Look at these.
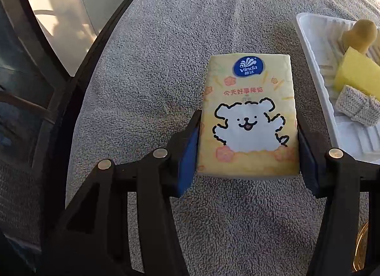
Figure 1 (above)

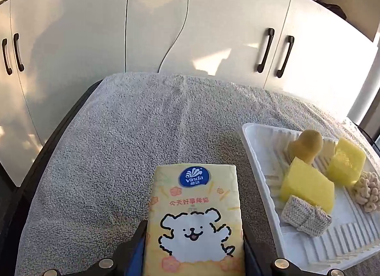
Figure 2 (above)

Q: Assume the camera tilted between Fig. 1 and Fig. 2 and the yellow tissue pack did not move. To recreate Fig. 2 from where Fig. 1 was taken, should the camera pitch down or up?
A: up
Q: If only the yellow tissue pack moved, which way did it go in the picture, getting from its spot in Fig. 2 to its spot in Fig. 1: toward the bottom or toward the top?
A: toward the top
